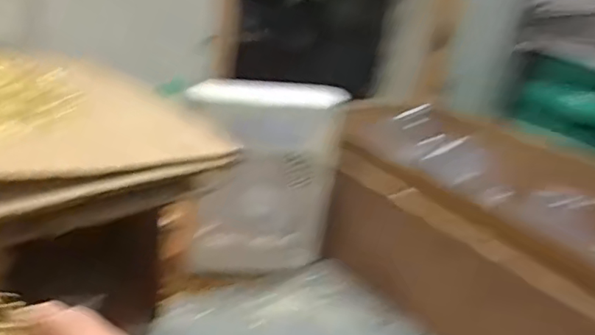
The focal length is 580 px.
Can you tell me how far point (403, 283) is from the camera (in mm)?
840

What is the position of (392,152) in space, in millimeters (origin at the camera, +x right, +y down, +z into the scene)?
(168, -26, 1082)

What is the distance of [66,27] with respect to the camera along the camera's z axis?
0.850m

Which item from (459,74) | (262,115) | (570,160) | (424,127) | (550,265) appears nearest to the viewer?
(550,265)

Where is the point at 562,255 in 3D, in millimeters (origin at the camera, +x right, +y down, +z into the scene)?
(275, 93, 645)

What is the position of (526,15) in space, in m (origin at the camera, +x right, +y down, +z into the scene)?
(0.589, -0.391, 1.639)

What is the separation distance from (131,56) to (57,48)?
0.450 ft

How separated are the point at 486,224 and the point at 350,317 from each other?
205 mm

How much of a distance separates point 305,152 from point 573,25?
1.084 meters

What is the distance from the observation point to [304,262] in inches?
34.07

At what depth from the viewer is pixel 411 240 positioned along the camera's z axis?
0.842 metres

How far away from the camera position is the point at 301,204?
33.19 inches

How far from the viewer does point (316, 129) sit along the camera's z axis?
805 millimetres

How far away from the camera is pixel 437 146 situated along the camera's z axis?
106.5 cm

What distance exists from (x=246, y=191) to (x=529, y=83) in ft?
3.729

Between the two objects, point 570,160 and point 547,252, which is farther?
point 570,160

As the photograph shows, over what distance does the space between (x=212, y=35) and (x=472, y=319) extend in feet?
2.145

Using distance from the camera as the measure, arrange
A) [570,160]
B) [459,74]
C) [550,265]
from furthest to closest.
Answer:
[459,74] > [570,160] > [550,265]

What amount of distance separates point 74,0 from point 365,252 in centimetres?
57.3

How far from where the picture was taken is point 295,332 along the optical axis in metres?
0.708

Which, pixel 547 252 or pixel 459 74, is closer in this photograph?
pixel 547 252

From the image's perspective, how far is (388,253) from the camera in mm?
864
